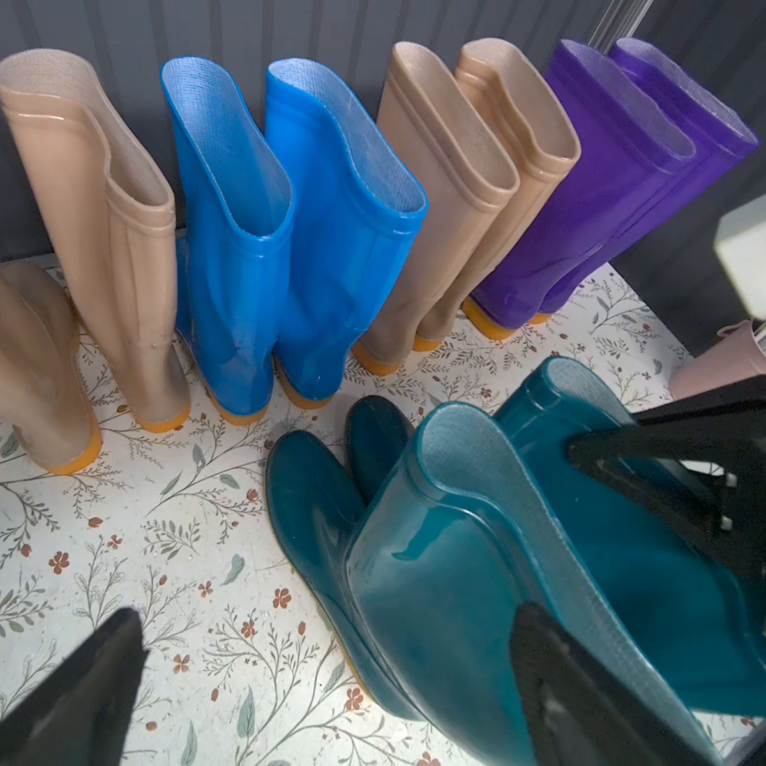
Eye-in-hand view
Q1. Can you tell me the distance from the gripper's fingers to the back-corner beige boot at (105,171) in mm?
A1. 238 mm

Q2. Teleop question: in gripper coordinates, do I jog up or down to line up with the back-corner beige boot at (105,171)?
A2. up

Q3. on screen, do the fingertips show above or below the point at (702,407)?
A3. below

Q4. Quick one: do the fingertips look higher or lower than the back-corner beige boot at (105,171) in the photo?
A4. lower

